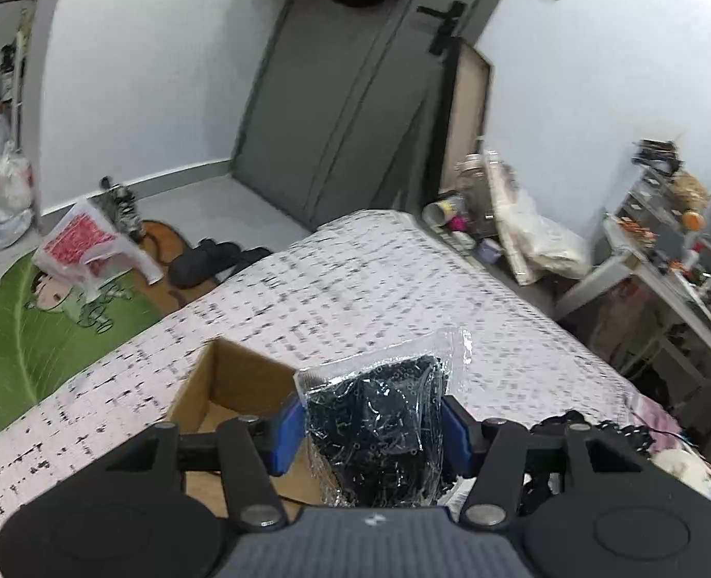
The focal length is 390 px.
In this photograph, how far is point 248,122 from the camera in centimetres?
152.7

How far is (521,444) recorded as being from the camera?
83 millimetres

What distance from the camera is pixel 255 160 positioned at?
157.7cm

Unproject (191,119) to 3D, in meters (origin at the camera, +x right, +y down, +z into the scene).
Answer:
(-0.633, -0.655, 1.278)

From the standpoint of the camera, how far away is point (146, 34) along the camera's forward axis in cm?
86.3

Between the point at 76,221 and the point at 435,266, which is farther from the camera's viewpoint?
the point at 76,221

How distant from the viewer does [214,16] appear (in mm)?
1017

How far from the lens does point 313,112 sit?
4.473 feet

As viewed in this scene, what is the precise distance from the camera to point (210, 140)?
1.45m

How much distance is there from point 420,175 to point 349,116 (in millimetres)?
574

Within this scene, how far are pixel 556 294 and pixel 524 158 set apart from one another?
0.44 m

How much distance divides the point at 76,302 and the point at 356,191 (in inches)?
40.29

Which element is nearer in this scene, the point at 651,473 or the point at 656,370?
the point at 651,473

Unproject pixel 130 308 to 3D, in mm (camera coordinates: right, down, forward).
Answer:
(-606, 44, 907)

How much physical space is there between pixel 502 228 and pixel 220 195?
1141 millimetres

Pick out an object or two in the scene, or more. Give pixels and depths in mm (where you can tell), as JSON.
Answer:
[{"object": "open cardboard box", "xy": [223, 380], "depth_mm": 325}, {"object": "bed cover", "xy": [378, 298], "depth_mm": 565}, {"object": "green mat", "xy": [43, 339]}, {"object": "cluttered desk", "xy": [687, 277]}]

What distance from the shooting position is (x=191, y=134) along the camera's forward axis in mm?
1331

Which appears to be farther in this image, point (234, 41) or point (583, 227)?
point (234, 41)
